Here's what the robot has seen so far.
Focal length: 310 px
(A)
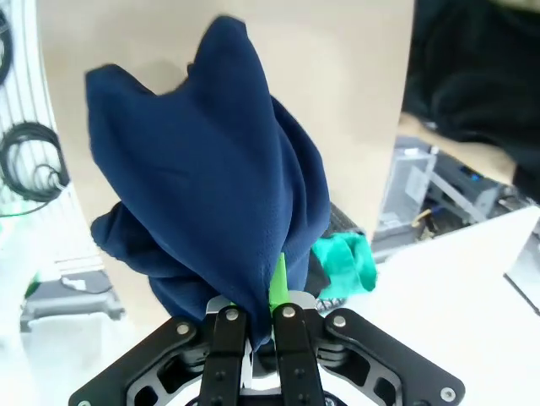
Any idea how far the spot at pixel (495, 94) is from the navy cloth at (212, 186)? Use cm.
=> ~56.3 centimetres.
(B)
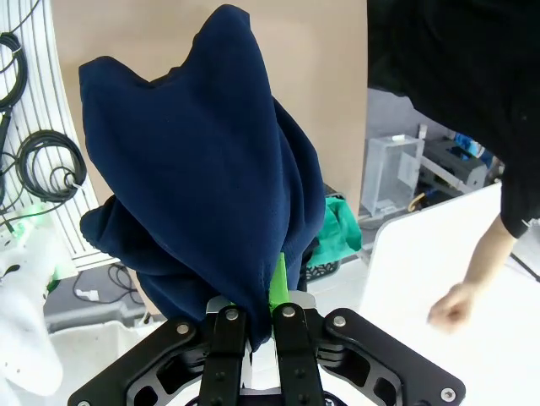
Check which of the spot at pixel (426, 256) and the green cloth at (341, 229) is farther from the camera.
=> The spot at pixel (426, 256).
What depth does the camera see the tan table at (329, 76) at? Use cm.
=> ~57.9 centimetres.
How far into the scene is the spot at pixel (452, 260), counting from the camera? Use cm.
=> ~122.5 centimetres.
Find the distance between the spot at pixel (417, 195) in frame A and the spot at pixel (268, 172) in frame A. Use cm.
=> ~208.4 centimetres.
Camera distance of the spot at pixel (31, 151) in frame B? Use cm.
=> ~54.0 centimetres.
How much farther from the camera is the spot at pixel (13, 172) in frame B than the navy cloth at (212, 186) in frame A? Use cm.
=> 41.5 centimetres.
